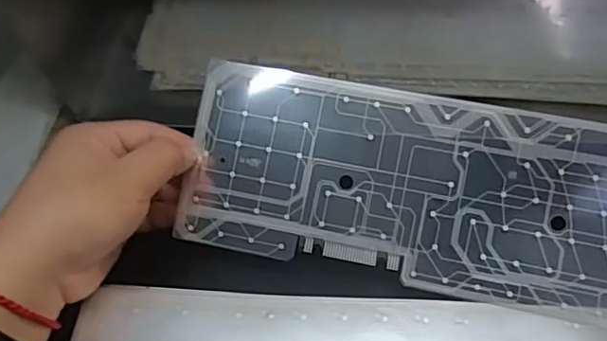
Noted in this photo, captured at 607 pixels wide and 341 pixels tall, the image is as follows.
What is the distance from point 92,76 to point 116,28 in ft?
0.198

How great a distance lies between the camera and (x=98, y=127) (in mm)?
349

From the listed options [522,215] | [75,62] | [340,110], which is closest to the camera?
[522,215]

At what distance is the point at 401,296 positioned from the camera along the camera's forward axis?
1.036 ft

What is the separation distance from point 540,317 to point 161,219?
0.240 m

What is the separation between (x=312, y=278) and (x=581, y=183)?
0.539ft

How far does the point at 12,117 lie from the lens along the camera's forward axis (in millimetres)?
461

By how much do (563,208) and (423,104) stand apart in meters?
0.100

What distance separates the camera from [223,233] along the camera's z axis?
345mm

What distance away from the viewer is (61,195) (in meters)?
0.313

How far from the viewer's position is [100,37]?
0.500 metres

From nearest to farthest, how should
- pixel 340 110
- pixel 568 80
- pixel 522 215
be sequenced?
pixel 522 215
pixel 340 110
pixel 568 80

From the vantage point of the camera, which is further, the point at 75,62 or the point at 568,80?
the point at 75,62

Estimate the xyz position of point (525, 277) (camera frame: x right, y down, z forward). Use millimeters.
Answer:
(126, 61, 301)

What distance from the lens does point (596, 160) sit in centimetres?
29.1

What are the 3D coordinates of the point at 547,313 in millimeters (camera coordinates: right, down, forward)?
(137, 80, 293)

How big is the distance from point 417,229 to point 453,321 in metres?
0.057

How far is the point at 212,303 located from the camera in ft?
1.075

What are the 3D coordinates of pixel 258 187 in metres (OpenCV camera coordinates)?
(-0.026, 0.011, 0.343)

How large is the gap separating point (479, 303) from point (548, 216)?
0.208 ft

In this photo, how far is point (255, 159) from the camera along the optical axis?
13.57 inches

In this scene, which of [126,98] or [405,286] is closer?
[405,286]

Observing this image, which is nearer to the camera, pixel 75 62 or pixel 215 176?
pixel 215 176
